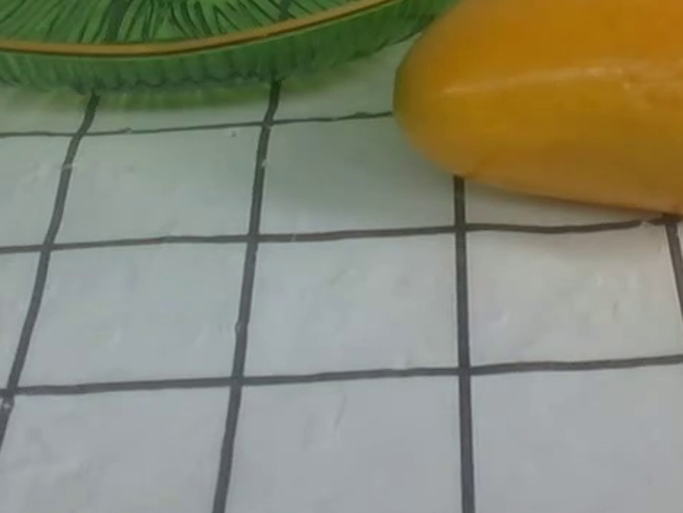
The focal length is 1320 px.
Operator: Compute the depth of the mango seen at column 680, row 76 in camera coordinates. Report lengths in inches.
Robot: Roughly 10.2 in.
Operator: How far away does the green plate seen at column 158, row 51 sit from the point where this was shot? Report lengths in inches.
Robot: Approximately 11.9 in.
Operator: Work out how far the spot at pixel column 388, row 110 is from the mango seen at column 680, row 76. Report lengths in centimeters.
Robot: Close to 9.0 cm.
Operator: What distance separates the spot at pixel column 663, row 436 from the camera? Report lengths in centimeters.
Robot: Estimated at 25.5 cm.
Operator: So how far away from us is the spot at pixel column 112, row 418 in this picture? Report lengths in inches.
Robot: Approximately 10.8 in.
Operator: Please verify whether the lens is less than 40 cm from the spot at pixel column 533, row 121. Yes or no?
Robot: yes
